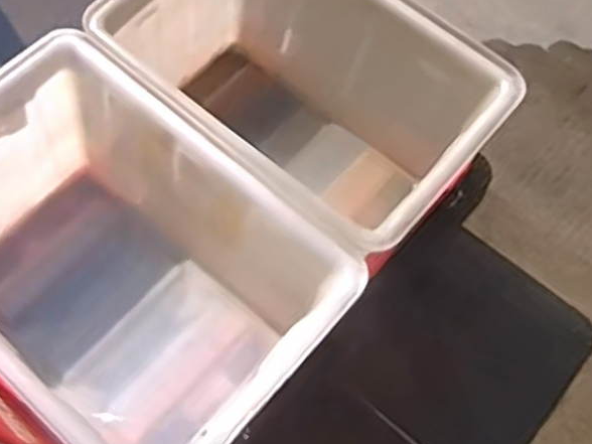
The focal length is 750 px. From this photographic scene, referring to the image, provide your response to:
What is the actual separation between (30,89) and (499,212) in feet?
3.867

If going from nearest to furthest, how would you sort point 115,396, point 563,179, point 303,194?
1. point 303,194
2. point 115,396
3. point 563,179

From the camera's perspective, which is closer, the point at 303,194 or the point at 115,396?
the point at 303,194

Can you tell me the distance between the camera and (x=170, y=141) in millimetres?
1334

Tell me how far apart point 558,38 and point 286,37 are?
2.799ft

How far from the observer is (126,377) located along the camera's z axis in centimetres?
147.6

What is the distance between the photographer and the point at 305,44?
1.714 m

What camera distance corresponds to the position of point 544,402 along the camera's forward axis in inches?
68.43

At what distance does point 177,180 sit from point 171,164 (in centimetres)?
3.7

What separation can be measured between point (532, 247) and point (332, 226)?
32.00 inches

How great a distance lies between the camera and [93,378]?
1463 millimetres

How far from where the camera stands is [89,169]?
63.58 inches

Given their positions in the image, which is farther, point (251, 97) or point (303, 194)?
point (251, 97)

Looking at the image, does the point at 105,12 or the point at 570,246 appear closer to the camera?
the point at 105,12

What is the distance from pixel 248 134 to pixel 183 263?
0.419 metres

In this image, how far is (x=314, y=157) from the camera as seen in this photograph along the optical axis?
180.6cm

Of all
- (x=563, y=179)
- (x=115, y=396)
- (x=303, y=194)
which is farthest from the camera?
(x=563, y=179)

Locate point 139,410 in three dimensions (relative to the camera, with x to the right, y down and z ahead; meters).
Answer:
(-0.310, 0.372, 1.452)

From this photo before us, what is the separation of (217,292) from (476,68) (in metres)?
0.679

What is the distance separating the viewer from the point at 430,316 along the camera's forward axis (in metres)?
1.813

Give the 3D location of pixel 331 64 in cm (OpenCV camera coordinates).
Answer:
(7.5, -35.0, 169.1)

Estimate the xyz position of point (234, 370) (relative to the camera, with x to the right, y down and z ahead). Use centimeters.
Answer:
(-12.8, 29.9, 150.9)

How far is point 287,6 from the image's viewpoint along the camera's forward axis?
1.683m
